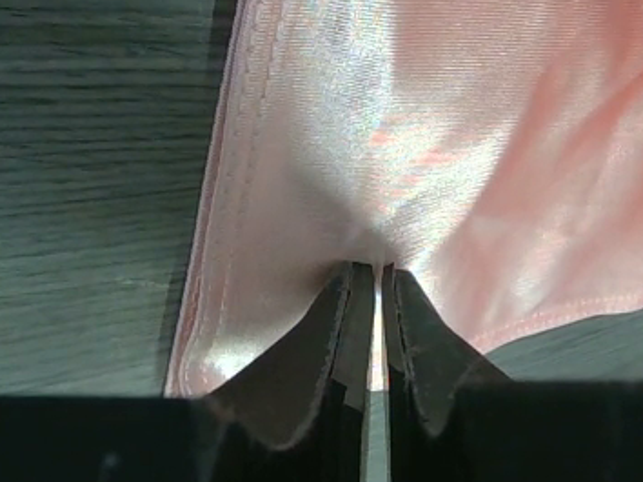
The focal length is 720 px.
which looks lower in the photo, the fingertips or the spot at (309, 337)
The spot at (309, 337)
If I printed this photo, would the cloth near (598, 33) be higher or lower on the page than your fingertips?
Higher
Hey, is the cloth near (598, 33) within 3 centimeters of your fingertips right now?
Nope
